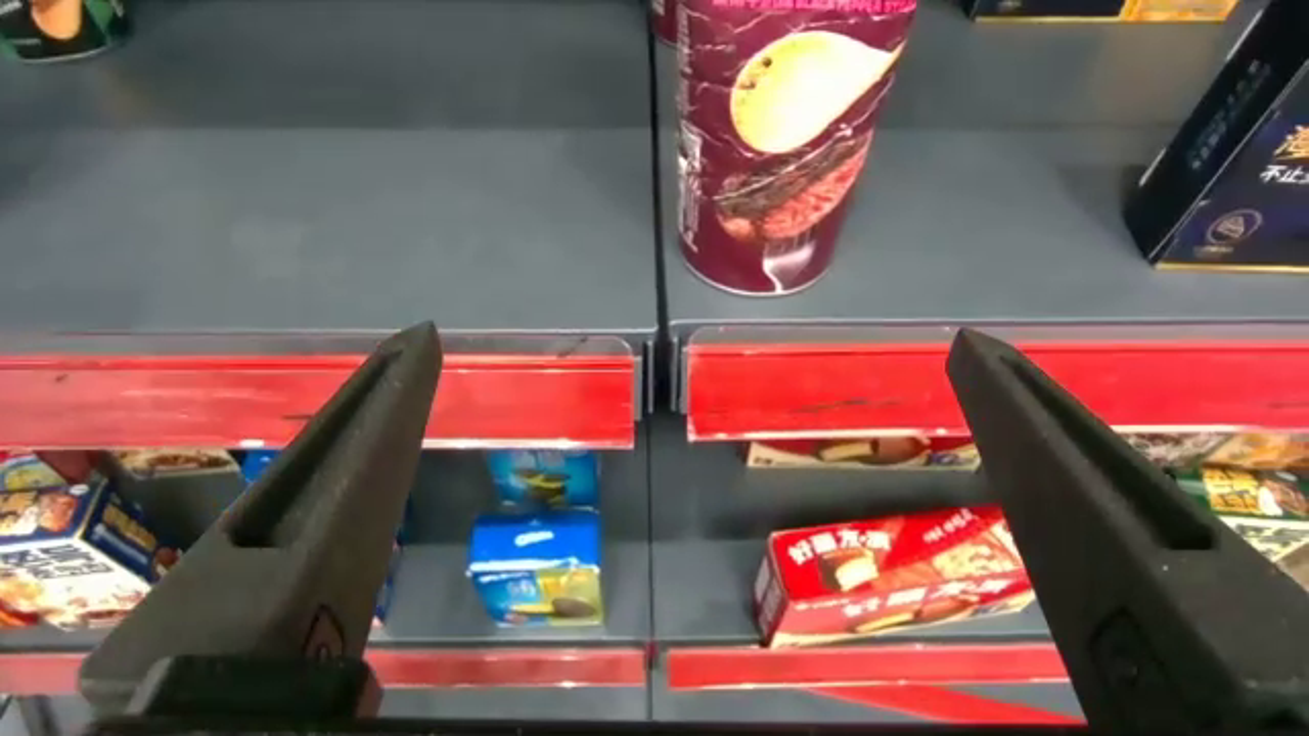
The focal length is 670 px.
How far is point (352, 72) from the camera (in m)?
0.378
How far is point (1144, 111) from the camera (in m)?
0.343
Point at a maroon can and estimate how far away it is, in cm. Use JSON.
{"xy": [788, 133], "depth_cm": 21.2}
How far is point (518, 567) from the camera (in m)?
0.474
